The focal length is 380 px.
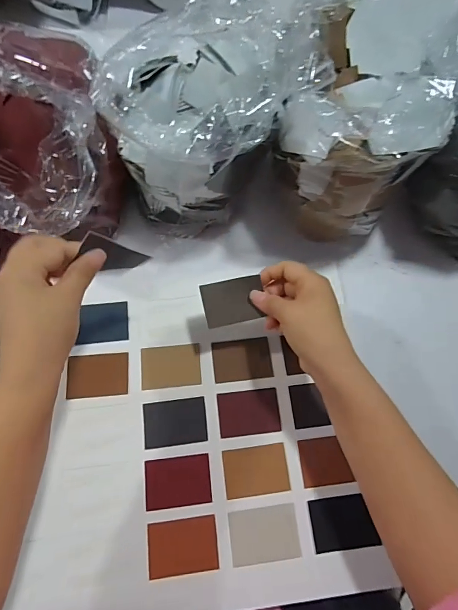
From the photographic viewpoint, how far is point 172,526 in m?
0.384

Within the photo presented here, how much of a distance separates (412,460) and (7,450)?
31.2 centimetres

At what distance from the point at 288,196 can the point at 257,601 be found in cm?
44.8

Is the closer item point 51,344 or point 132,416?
point 51,344

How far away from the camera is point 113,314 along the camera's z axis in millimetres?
451

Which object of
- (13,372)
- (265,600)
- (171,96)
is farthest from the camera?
(171,96)

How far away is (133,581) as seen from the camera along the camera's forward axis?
1.196ft

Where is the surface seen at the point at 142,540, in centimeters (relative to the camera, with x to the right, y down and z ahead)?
(-8.5, 23.3, 37.7)

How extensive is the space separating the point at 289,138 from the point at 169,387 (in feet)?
0.984

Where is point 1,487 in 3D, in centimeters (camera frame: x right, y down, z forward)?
(-15.8, 12.7, 26.7)

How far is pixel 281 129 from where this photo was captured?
15.29 inches

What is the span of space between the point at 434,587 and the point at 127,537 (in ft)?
0.896

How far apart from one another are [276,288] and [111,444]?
0.797ft

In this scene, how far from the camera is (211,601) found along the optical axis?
0.361m

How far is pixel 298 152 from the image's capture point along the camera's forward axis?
15.15 inches

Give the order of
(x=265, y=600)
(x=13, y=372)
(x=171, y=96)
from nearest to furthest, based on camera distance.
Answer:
(x=13, y=372) < (x=265, y=600) < (x=171, y=96)

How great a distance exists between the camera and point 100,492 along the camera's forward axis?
38.7cm

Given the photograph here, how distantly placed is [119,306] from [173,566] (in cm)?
27.8

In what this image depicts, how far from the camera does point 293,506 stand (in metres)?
0.391

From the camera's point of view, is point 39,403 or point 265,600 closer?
point 39,403

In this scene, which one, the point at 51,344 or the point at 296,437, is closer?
the point at 51,344

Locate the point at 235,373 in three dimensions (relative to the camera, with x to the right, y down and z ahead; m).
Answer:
(0.008, 0.079, 0.437)

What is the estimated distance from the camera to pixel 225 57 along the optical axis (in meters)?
0.420
